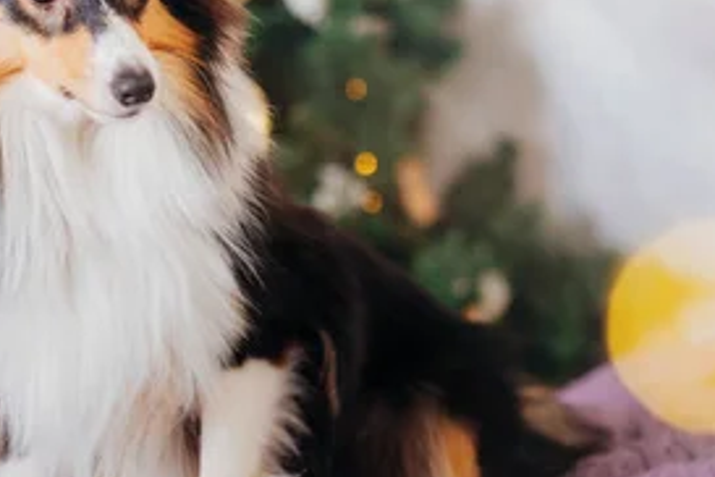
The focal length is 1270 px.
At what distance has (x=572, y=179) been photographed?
3137 millimetres

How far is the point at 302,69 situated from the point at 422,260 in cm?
51

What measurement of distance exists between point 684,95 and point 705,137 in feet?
0.34

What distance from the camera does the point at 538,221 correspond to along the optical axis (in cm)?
302

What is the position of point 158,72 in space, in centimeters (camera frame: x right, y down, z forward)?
(-24, -20, 152)

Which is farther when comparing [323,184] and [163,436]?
[323,184]

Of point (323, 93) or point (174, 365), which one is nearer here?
point (174, 365)

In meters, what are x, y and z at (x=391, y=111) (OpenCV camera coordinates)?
(0.07, -0.28, 2.88)

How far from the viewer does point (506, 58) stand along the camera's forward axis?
3.21 meters

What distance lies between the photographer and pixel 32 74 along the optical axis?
58.6 inches

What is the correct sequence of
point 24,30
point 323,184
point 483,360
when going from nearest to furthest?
point 24,30
point 483,360
point 323,184

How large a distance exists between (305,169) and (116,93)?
135 centimetres

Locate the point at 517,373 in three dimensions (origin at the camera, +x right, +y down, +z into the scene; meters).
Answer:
(0.26, 0.22, 2.11)

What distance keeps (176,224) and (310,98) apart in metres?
1.35

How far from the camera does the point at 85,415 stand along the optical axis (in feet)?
4.95

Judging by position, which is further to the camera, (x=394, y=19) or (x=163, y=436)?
(x=394, y=19)

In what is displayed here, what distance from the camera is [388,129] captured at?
287cm

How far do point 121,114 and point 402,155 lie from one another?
1503mm

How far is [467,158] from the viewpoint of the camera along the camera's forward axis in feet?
10.5

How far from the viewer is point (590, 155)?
10.2ft

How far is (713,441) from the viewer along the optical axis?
2051mm

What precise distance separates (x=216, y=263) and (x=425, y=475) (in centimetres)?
50

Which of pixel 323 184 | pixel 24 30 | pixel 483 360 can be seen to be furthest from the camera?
pixel 323 184
